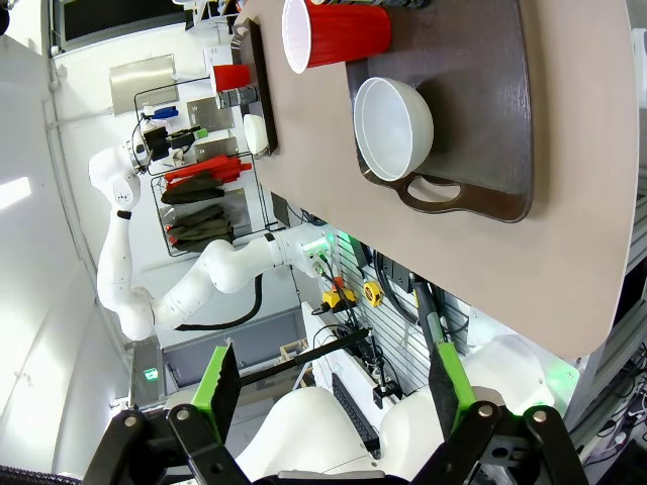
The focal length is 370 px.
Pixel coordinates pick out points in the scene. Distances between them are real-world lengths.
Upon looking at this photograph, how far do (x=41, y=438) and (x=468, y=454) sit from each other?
10.046ft

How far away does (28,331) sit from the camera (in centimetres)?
210.9

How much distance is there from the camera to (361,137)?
43.0 cm

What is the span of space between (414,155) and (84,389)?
150.87 inches

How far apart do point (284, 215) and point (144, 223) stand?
1.701 m

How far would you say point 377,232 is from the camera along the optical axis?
56.8 centimetres

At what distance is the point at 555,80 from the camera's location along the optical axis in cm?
22.0

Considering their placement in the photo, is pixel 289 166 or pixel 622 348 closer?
pixel 622 348

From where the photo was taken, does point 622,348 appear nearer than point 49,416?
Yes

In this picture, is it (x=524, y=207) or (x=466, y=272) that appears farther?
(x=466, y=272)

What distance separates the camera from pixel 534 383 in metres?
0.457

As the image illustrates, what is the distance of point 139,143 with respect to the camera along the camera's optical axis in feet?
2.729

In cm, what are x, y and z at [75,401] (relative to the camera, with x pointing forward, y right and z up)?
(258.9, -231.6, -138.2)

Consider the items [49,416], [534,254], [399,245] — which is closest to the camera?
[534,254]

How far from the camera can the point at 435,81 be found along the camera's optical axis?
1.119 feet

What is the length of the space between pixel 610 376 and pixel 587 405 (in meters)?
0.060

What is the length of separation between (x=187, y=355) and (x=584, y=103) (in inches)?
219.54

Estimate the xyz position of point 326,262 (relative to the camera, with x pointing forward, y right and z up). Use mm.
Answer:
(1152, -8, -36)

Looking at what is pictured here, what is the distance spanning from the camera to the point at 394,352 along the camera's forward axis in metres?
0.958

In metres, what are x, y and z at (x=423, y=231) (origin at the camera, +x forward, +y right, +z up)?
(0.452, 0.119, 0.024)

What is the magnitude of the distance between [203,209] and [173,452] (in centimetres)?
431.4

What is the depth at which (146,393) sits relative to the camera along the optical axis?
421.8cm

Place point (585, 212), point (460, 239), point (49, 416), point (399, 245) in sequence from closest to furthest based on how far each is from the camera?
point (585, 212), point (460, 239), point (399, 245), point (49, 416)
